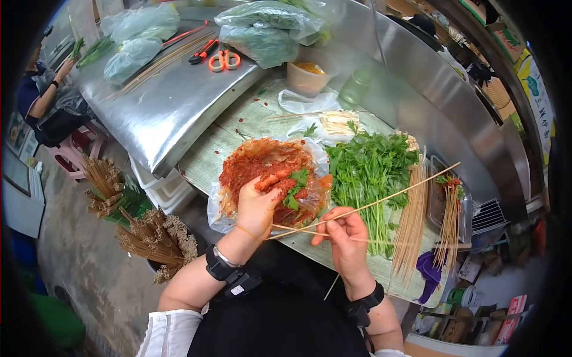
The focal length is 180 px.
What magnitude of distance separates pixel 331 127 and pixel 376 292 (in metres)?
0.42

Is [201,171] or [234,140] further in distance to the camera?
[234,140]

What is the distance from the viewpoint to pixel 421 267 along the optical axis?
400 millimetres

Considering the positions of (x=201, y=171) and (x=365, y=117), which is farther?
(x=365, y=117)

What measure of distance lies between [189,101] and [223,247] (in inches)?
12.37

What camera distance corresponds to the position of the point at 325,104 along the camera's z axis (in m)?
0.52

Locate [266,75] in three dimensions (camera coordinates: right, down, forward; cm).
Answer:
(-5.8, -35.5, 56.3)

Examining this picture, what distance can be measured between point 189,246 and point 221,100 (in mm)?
448

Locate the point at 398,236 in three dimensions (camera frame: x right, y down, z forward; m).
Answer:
(0.336, 0.169, 0.436)

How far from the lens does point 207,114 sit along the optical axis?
367 mm

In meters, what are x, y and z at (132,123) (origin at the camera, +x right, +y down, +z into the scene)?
(-0.343, -0.125, 0.301)

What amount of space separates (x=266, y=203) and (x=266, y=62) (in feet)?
1.21

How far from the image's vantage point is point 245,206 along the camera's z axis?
278mm

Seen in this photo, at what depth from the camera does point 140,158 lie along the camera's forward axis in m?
0.28

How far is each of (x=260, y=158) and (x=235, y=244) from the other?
0.22m

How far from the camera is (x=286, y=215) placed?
1.312 feet

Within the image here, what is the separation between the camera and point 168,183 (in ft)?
2.38

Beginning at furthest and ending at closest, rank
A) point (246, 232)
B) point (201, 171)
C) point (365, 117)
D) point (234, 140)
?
point (365, 117) > point (234, 140) > point (201, 171) > point (246, 232)

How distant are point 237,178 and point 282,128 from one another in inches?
8.27

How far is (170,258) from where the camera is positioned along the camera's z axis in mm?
538

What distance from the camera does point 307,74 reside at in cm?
46.6

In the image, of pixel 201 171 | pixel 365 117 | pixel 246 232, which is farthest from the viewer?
pixel 365 117

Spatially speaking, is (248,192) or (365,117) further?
(365,117)
